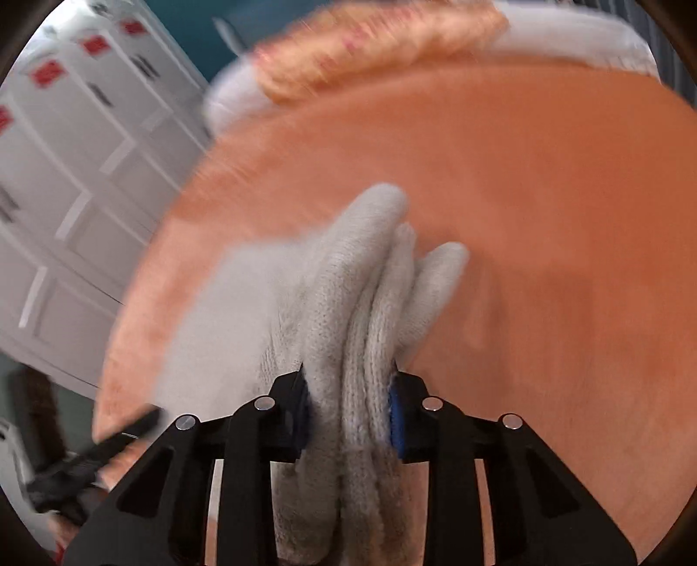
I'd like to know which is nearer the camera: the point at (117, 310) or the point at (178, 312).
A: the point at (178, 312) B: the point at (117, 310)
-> A
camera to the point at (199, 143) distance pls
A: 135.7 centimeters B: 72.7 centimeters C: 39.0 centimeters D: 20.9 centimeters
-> A
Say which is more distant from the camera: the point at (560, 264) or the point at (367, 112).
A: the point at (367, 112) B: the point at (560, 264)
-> A
